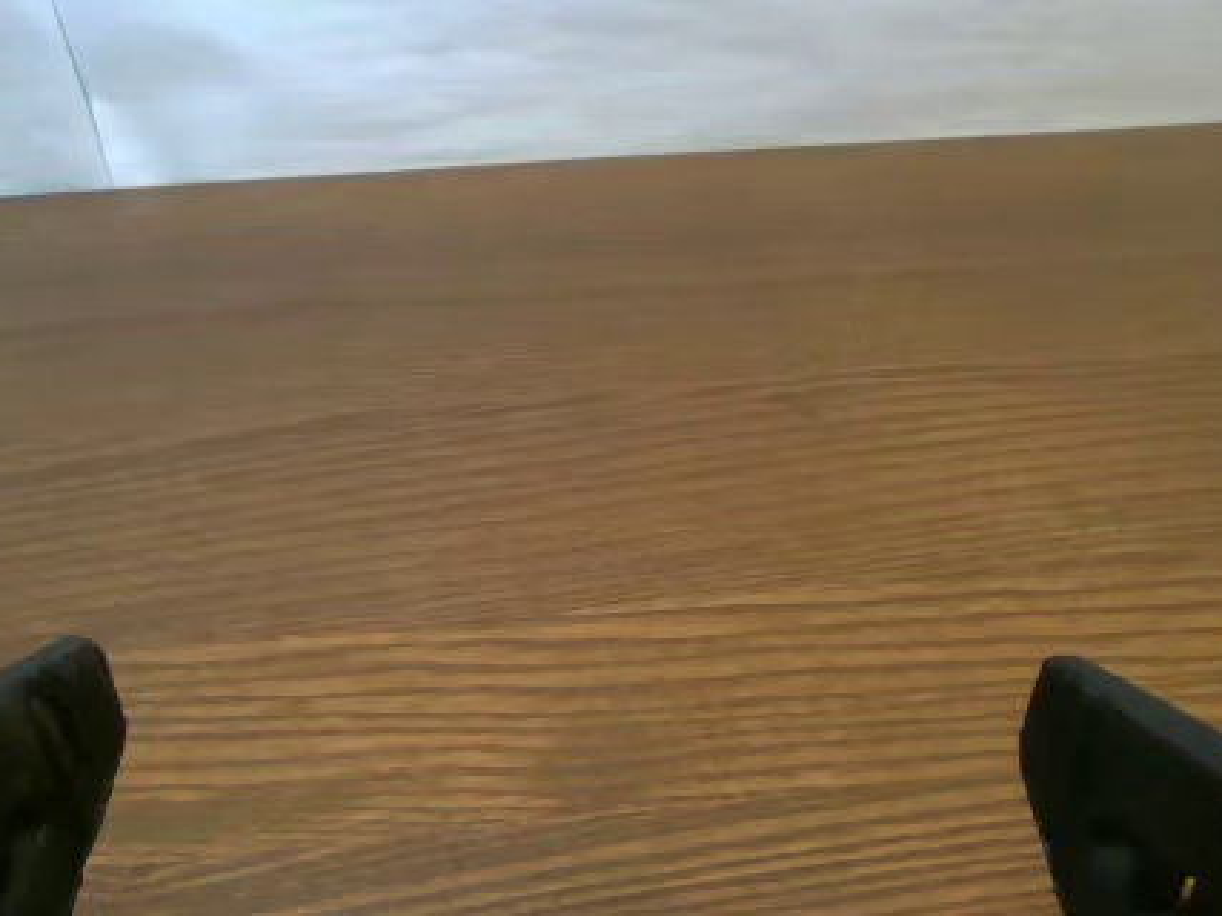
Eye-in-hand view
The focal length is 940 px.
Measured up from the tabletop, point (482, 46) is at 3 inches.
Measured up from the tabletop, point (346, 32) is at 4 inches.
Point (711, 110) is 1 inch above the tabletop.
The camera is 10 inches above the tabletop.
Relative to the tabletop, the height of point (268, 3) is 4 inches.
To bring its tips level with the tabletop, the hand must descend 6 inches.
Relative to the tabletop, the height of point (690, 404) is 0 inches.
